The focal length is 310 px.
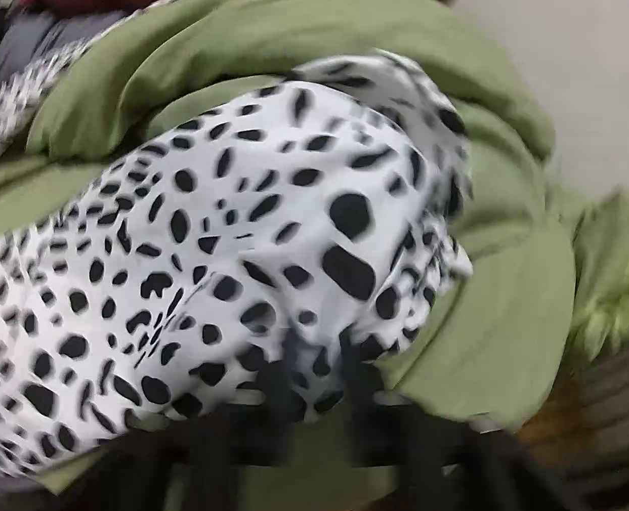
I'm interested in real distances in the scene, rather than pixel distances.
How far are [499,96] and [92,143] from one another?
0.268 meters

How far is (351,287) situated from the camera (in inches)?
3.97

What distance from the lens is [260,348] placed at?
9.6cm

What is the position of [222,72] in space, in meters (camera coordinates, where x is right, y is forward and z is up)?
(-0.046, 0.133, 0.093)

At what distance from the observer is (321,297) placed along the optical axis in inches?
3.97

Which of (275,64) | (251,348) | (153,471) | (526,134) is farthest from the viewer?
(526,134)

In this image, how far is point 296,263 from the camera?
101 millimetres

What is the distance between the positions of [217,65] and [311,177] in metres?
0.087

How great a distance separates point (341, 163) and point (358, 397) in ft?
0.250

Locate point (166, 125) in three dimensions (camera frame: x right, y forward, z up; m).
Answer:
(-0.078, 0.140, 0.068)

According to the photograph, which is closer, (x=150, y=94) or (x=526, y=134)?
(x=150, y=94)

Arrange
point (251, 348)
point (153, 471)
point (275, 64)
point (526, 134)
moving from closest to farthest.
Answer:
point (153, 471) < point (251, 348) < point (275, 64) < point (526, 134)

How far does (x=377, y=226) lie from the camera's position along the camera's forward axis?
0.339 ft

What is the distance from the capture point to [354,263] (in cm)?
10.1

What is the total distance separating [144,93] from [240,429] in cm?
16.5

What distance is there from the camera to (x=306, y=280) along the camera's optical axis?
0.101 metres

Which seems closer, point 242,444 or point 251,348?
point 242,444

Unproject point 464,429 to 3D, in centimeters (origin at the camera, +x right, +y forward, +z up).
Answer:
(3.8, 6.4, -4.5)

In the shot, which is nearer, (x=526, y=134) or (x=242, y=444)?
(x=242, y=444)

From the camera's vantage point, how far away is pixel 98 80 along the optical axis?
5.00 inches

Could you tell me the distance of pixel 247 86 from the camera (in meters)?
0.129

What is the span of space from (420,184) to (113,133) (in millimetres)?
171

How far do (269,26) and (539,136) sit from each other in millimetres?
225
